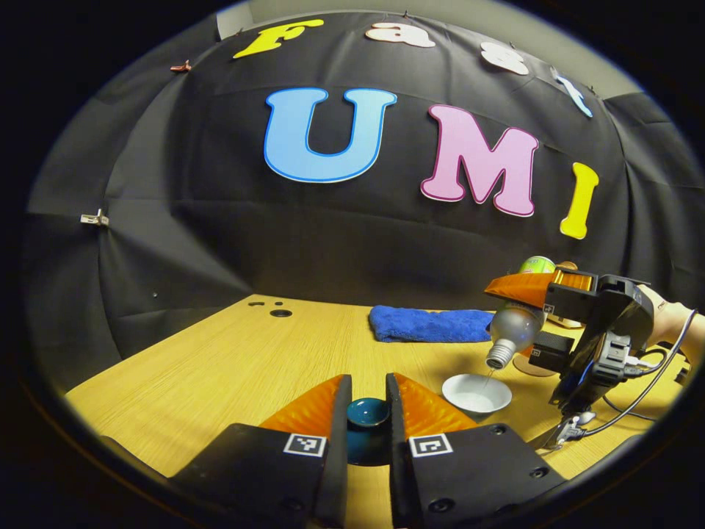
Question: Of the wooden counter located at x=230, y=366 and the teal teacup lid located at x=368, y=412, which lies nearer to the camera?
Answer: teal teacup lid

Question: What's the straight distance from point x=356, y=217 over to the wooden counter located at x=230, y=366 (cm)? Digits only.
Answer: 45

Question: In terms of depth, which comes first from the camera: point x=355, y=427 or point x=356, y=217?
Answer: point x=355, y=427

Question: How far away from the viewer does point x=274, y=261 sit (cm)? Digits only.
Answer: 60

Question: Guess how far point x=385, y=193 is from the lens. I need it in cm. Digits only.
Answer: 53

